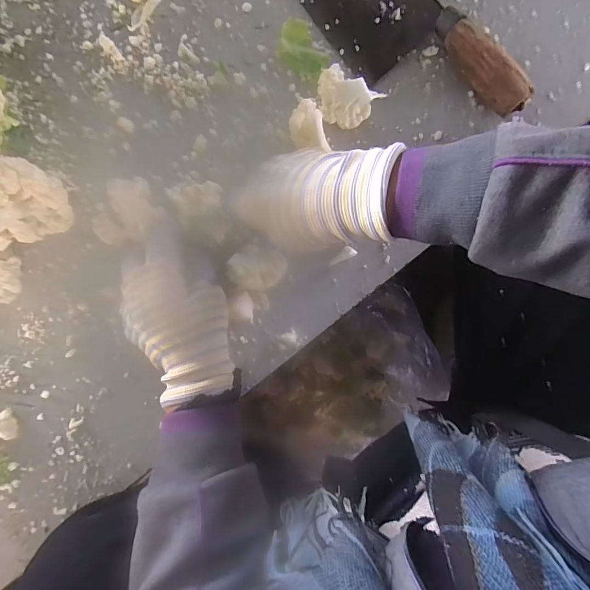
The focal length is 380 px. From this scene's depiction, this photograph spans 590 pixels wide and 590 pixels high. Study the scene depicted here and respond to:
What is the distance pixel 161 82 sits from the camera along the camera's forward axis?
0.337 metres

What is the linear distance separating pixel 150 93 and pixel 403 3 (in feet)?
0.747

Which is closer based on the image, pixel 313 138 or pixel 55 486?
pixel 313 138

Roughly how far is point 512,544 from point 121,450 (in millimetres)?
312

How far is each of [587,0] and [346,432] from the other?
0.573 meters

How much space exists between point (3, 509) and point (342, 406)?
0.438m

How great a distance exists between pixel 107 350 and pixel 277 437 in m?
0.357

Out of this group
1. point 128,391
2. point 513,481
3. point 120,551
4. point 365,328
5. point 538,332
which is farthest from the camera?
point 365,328

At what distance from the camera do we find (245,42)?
33.6cm

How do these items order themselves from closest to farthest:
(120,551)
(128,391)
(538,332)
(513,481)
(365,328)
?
(513,481), (120,551), (538,332), (128,391), (365,328)

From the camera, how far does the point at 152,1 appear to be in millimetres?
337

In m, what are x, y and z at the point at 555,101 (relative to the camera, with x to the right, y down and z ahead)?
(0.219, -0.162, 0.323)

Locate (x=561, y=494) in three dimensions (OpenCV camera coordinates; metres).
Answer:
(0.129, 0.097, 0.187)

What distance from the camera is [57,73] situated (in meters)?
0.341

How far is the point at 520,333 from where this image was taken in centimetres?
32.0

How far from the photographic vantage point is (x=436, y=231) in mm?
220

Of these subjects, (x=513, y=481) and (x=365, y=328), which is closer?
(x=513, y=481)

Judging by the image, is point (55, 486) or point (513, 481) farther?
point (55, 486)

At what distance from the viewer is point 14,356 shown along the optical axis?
34.5cm

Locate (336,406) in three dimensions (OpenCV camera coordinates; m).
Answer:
(0.068, 0.180, 0.622)

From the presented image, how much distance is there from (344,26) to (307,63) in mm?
45

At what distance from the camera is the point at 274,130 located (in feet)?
1.094

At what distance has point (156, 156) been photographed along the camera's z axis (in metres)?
0.336
